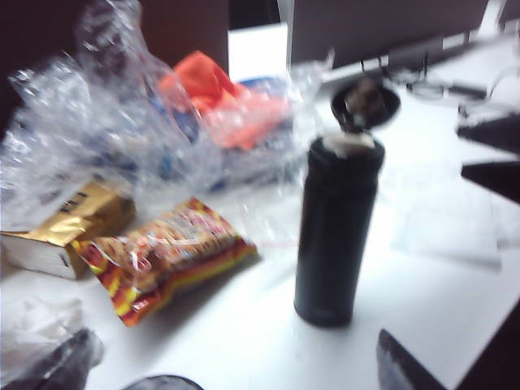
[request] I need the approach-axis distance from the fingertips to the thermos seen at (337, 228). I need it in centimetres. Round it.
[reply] Roughly 19 centimetres ahead of the tips.
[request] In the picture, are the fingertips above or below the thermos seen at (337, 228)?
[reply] The fingertips appear below the thermos seen at (337, 228) in the picture.
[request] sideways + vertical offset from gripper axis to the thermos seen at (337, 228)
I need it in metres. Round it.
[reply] Move 0.07 metres right and 0.09 metres down.
